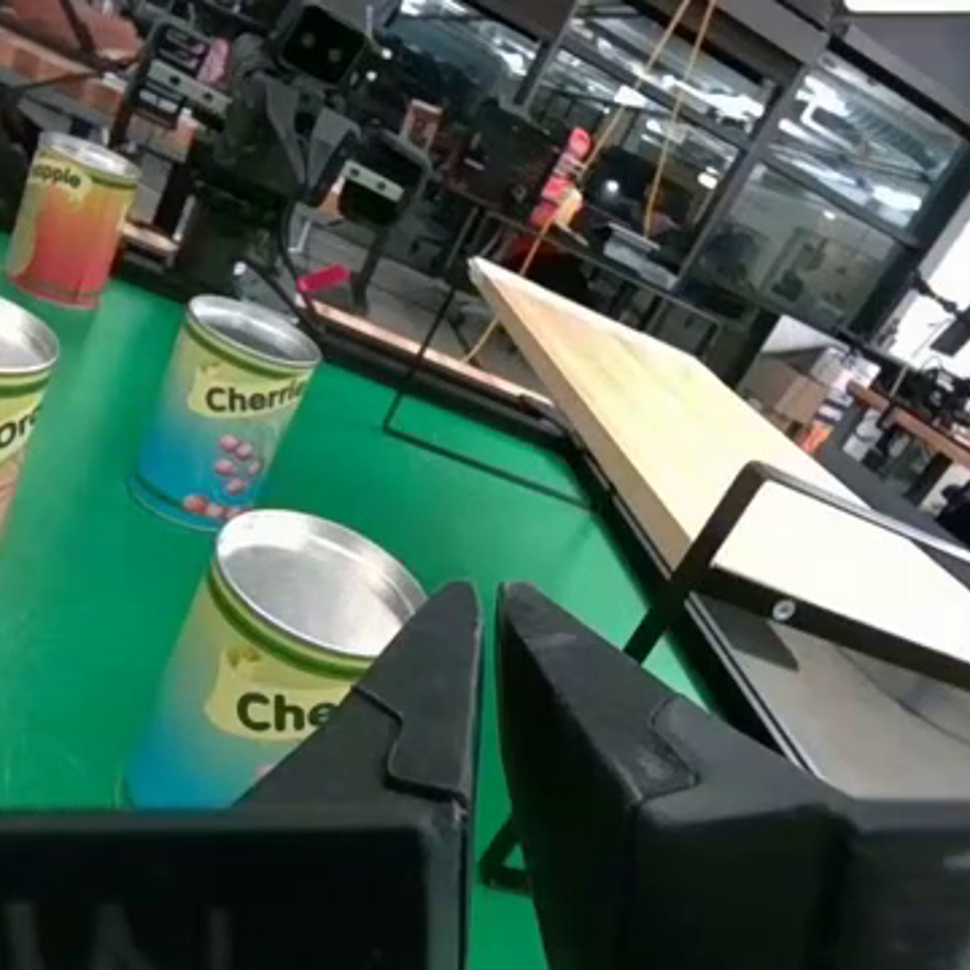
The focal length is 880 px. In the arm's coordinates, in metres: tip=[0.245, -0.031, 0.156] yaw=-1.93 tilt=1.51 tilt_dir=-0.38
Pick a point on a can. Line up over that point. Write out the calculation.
Can: pixel (297, 648)
Going straight down, the gripper lands: below the picture
Error right in the picture ≈ -0.006 m
Error up in the picture ≈ 0.102 m
Picture right, in the arm's axes = (cos(yaw), sin(yaw)) = (cos(-1.93), sin(-1.93)) = (-0.352, -0.936)
Picture up, in the arm's axes = (-sin(yaw), cos(yaw)) = (0.936, -0.352)
Move = error right * picture right + error up * picture up = -0.006 * (-0.352, -0.936) + 0.102 * (0.936, -0.352) = (0.098, -0.030) m
Goal = tip + move = (0.245, -0.031) + (0.098, -0.030) = (0.343, -0.061) m
Distance to move = sqrt(0.098^2 + (-0.030)^2) = 0.102 m
Lined up to begin with (within 0.02 m)? 0.102 >= 0.02, so no
